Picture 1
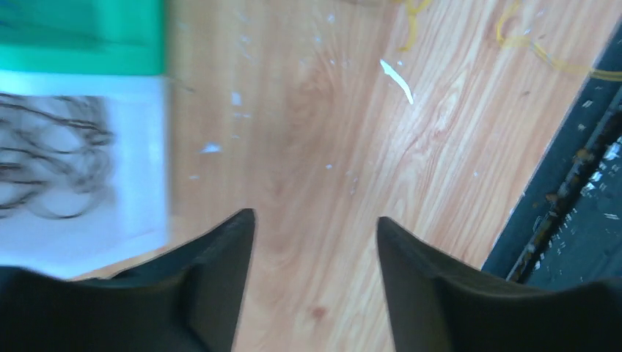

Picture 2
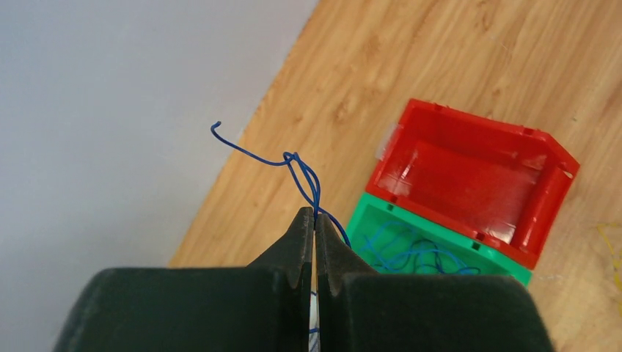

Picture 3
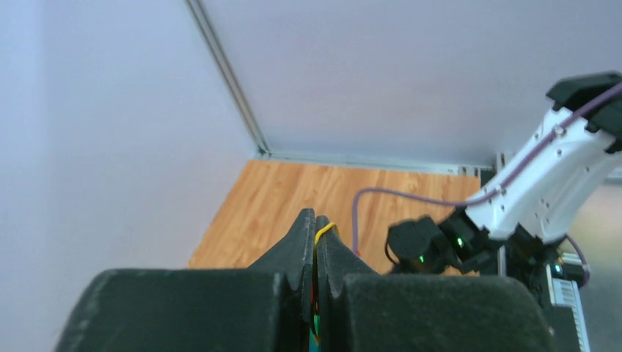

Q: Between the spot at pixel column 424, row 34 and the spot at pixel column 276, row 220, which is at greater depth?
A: The spot at pixel column 276, row 220
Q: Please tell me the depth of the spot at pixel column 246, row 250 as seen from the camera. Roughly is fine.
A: Around 831 millimeters
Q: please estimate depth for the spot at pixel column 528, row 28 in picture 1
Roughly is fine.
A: Around 182 millimeters
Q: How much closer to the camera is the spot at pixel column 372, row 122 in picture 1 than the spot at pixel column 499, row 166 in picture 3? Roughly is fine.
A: 615 millimeters
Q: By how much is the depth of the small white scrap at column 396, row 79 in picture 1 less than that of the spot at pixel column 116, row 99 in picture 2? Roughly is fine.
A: 163 millimeters
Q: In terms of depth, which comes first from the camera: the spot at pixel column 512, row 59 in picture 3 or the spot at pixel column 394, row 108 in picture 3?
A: The spot at pixel column 512, row 59 in picture 3
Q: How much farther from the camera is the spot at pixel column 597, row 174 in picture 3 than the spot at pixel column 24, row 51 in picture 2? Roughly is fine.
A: 129 millimeters
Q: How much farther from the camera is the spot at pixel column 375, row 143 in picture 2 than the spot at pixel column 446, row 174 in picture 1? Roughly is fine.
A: 222 millimeters
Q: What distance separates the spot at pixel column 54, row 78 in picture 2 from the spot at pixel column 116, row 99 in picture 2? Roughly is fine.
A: Around 60 millimeters
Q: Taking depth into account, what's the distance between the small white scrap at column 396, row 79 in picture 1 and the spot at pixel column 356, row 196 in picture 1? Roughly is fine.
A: Around 87 millimeters
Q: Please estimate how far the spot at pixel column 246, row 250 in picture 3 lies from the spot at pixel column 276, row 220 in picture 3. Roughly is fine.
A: Around 113 millimeters
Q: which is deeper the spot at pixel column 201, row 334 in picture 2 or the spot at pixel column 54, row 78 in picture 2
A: The spot at pixel column 54, row 78 in picture 2
